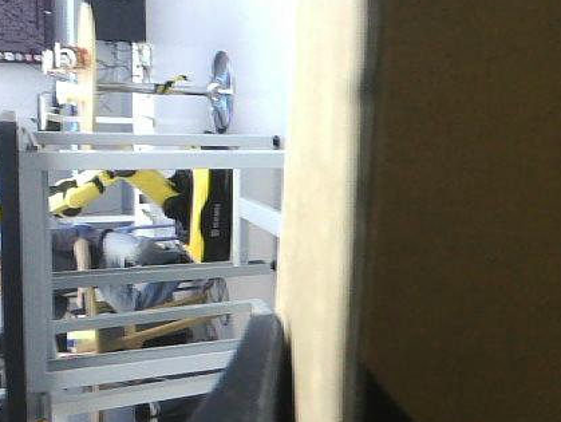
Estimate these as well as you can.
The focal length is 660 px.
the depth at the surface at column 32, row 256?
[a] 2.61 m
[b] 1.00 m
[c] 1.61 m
c
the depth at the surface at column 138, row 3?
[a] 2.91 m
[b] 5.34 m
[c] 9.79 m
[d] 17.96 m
b
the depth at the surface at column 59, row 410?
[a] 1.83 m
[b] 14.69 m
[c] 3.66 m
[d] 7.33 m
a
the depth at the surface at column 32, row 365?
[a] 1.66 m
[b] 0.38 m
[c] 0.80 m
a
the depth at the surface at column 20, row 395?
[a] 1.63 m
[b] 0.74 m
a
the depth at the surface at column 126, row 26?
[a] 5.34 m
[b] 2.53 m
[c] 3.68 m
a
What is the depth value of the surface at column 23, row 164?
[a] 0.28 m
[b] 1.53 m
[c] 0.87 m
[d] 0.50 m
b
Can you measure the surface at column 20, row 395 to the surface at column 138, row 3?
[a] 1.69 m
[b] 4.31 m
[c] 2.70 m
b
